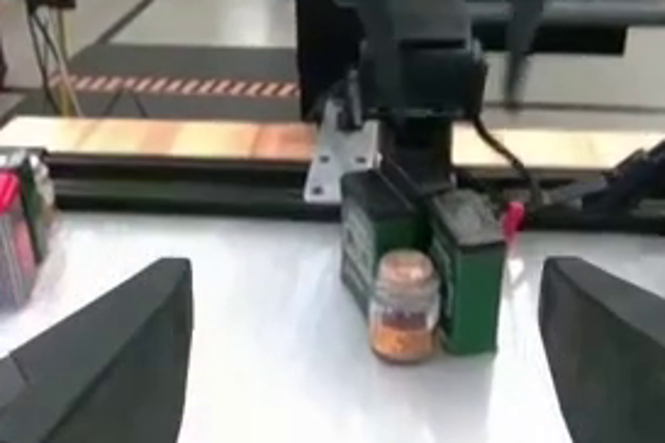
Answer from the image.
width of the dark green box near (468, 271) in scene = 37 mm
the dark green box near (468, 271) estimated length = 98 mm
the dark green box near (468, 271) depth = 439 mm
